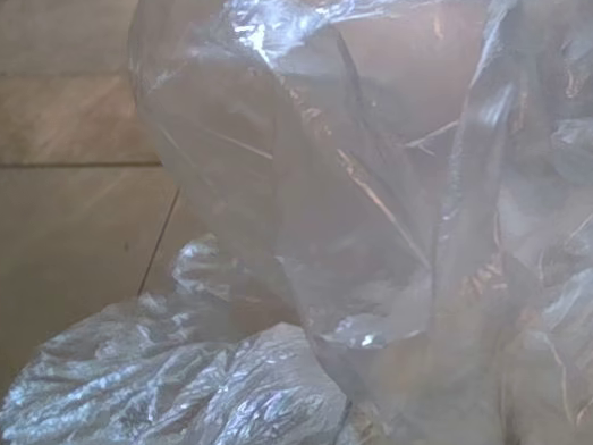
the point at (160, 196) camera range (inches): 45.9
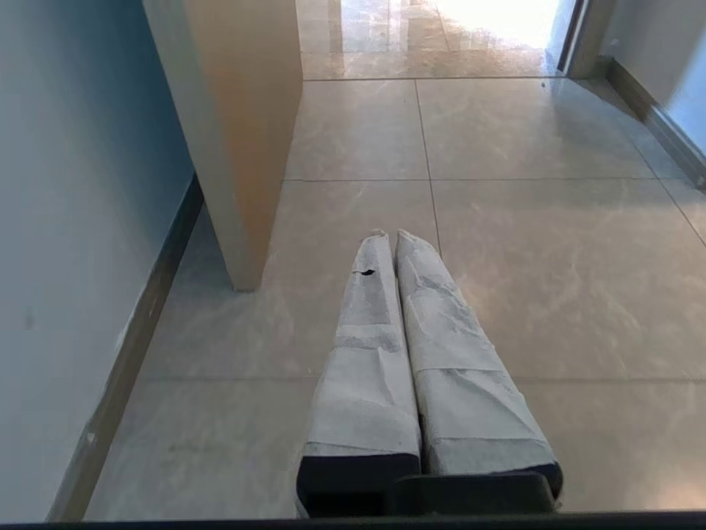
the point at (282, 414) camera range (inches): 32.6
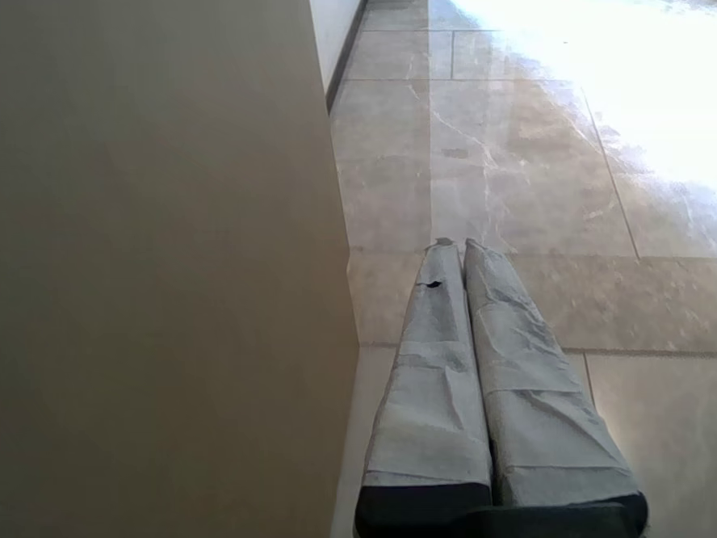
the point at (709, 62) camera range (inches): 64.8
